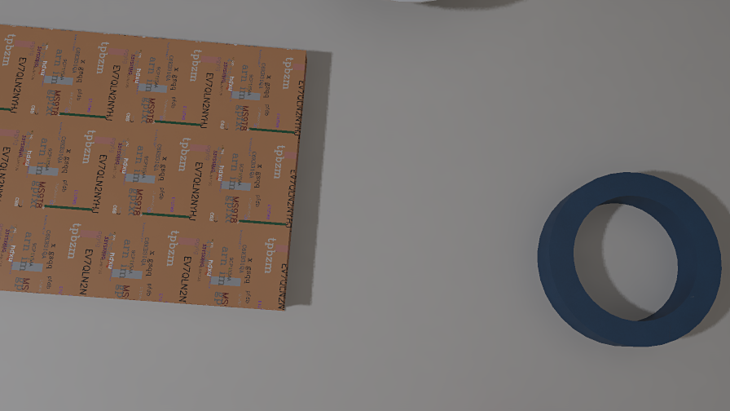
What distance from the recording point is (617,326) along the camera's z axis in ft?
1.319

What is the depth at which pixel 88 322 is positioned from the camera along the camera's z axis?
412 mm

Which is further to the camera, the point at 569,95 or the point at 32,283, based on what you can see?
the point at 569,95

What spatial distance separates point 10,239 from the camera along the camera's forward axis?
15.83 inches

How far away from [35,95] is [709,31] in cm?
44.5

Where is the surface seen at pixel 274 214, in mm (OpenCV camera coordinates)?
(-54, 5, 412)

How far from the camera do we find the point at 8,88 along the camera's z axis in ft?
1.377

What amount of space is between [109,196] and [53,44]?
0.346 feet

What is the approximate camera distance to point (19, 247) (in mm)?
401

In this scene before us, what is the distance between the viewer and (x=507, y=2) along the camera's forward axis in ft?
1.528

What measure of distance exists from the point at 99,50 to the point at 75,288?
14.8 centimetres

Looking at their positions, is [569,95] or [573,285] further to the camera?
[569,95]

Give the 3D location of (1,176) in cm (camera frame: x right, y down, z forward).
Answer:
(-21.8, -1.7, 40.9)

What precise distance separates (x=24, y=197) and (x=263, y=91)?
0.511 feet

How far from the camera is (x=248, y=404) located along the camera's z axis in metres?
0.407

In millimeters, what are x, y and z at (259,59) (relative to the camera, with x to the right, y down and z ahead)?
(-67, -92, 431)

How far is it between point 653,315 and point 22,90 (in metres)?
0.414

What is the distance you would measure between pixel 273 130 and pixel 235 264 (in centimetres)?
8.6

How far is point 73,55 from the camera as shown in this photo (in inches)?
16.77

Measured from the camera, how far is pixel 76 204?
408 millimetres
